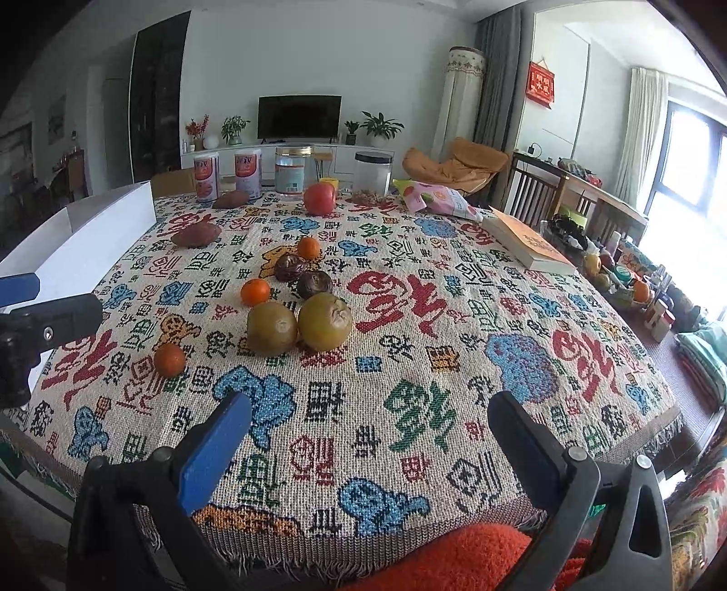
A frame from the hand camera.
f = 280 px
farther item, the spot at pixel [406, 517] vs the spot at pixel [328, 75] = the spot at pixel [328, 75]
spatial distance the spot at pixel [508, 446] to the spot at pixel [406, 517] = 11.1 centimeters
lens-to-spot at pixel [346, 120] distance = 239.0 centimeters
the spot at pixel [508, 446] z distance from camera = 8.4 centimeters
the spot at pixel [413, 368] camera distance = 25.1 centimeters
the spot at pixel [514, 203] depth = 204.7 centimeters
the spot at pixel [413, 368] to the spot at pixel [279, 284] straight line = 19.2 centimeters
